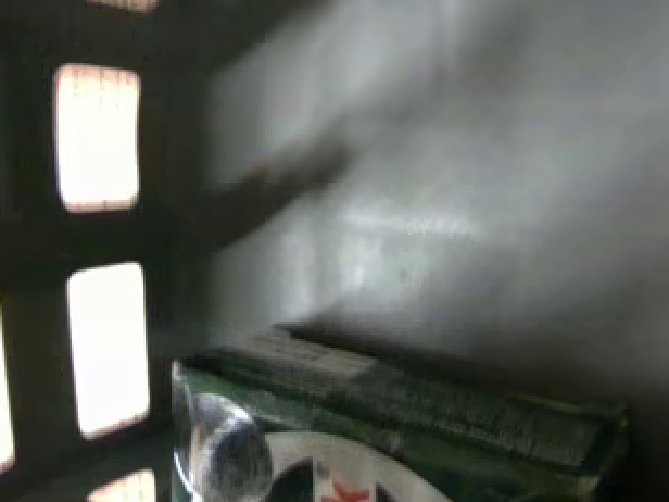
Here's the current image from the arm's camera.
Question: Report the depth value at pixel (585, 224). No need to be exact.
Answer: ~10 centimeters

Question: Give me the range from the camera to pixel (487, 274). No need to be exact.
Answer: ~10 centimeters

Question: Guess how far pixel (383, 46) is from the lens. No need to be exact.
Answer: ~11 centimeters

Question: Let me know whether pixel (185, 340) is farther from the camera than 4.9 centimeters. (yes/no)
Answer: yes

